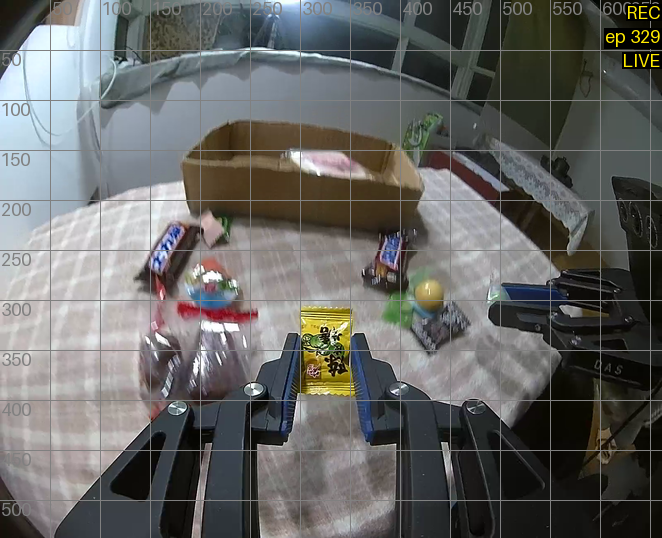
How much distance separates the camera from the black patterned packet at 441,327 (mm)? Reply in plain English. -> From the viewpoint of this photo, the black patterned packet at 441,327 is 187 mm away.
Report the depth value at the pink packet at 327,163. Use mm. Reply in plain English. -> In this image, the depth of the pink packet at 327,163 is roughly 284 mm.
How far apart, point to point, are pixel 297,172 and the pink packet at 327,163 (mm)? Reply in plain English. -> In the real scene, pixel 297,172 and the pink packet at 327,163 are separated by 84 mm, point to point.
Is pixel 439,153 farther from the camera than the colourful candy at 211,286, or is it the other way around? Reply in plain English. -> Of pixel 439,153 and the colourful candy at 211,286, the camera is farther from pixel 439,153.
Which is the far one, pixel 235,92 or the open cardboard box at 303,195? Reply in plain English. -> Between pixel 235,92 and the open cardboard box at 303,195, the more distant from the lens is pixel 235,92.
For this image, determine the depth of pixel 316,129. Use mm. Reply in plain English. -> The camera depth at pixel 316,129 is 334 mm.
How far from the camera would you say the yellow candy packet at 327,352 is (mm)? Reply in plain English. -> The picture puts the yellow candy packet at 327,352 at a depth of 120 mm.
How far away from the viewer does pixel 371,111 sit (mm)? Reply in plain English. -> Pixel 371,111 lies at roughly 743 mm from the camera.
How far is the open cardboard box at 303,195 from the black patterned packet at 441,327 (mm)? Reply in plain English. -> A straight line from the open cardboard box at 303,195 to the black patterned packet at 441,327 would be 173 mm long.
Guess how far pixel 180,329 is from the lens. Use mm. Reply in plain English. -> Measured from the camera, pixel 180,329 is 161 mm away.
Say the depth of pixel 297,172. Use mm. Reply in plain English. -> From the look of it, pixel 297,172 is 216 mm from the camera.
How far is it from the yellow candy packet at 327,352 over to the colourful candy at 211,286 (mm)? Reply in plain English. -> distance from the yellow candy packet at 327,352 to the colourful candy at 211,286 is roughly 103 mm
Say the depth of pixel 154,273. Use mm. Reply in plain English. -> Along the camera's viewing axis, pixel 154,273 is 174 mm out.
